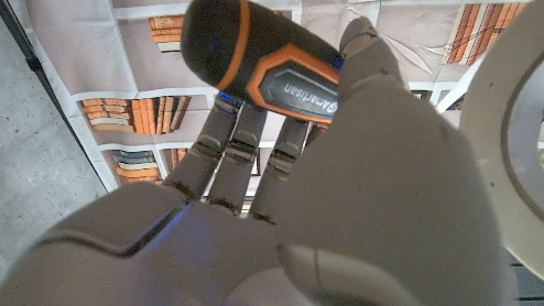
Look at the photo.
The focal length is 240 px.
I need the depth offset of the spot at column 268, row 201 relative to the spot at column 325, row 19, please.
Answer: -37.5 centimetres
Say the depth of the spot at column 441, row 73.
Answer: 53.9 centimetres
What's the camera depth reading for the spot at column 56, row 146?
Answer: 75.7 centimetres
